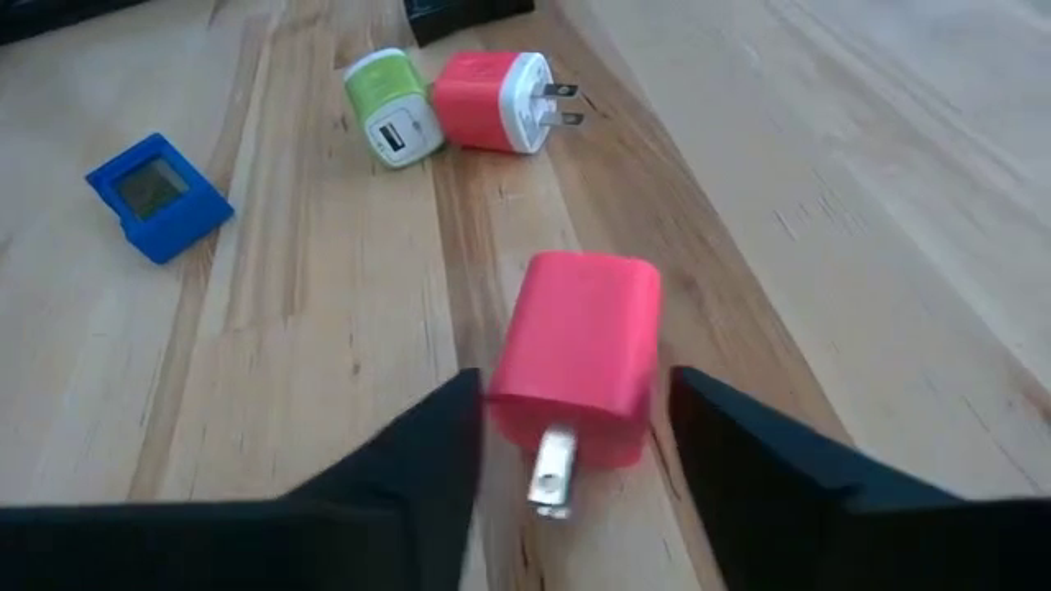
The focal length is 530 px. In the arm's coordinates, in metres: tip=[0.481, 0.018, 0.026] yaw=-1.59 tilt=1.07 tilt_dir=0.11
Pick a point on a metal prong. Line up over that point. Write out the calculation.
Metal prong: at (552, 468)
Going straight down, the gripper lands at: (587, 385)
Offset right in the picture ≈ -0.008 m
Offset up in the picture ≈ -0.017 m
Picture right, in the arm's axes = (cos(yaw), sin(yaw)) = (cos(-1.59), sin(-1.59)) = (-0.019, -1.000)
Picture up, in the arm's axes = (-sin(yaw), cos(yaw)) = (1.000, -0.019)
Move = offset right × picture right + offset up × picture up = -0.008 × (-0.019, -1.000) + (-0.017) × (1.000, -0.019) = (-0.017, 0.008) m
Goal = tip + move = (0.481, 0.018) + (-0.017, 0.008) = (0.464, 0.026) m
Length of the move = √((-0.017)² + 0.008²) = 0.019 m
Lined up before moving (within 0.02 m)? 0.019 < 0.02, so yes
